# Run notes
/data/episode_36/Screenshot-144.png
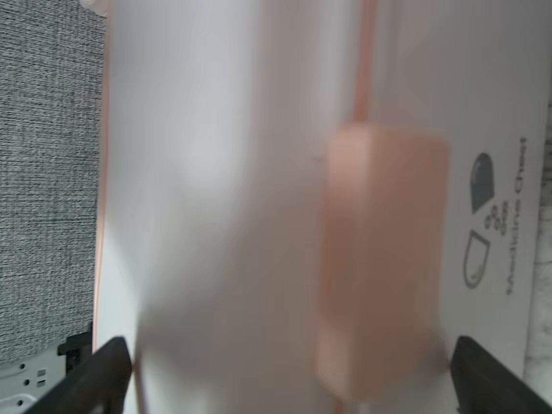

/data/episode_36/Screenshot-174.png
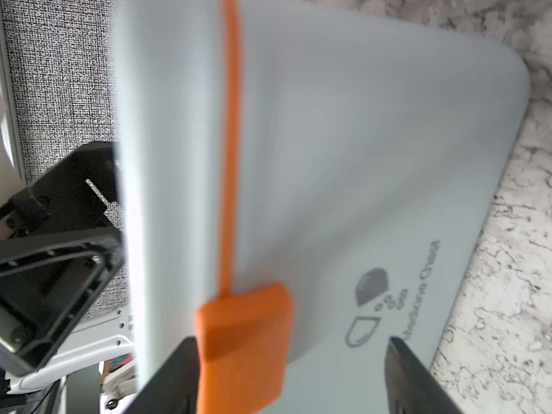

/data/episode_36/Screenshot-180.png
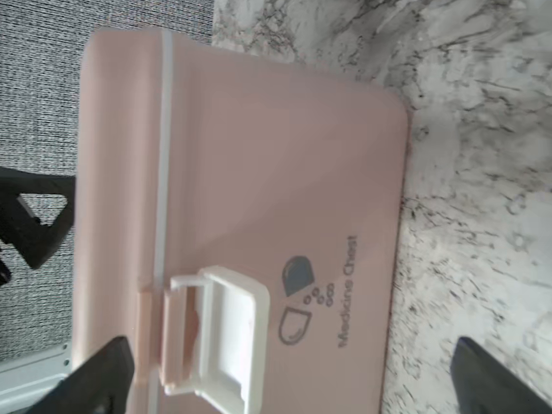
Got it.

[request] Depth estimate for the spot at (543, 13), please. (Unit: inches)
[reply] 4.5 inches.
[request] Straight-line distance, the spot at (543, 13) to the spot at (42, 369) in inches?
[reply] 21.0 inches.
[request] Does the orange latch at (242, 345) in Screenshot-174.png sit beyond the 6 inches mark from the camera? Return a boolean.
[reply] False
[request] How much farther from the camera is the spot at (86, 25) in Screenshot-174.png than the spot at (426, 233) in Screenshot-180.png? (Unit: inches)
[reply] 16.1 inches.
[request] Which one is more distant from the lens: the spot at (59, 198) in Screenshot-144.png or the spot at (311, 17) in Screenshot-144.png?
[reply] The spot at (59, 198) in Screenshot-144.png.
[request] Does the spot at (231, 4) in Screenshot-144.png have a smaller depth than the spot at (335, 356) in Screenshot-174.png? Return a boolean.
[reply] True
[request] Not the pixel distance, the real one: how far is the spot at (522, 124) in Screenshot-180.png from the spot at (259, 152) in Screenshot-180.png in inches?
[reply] 4.2 inches.
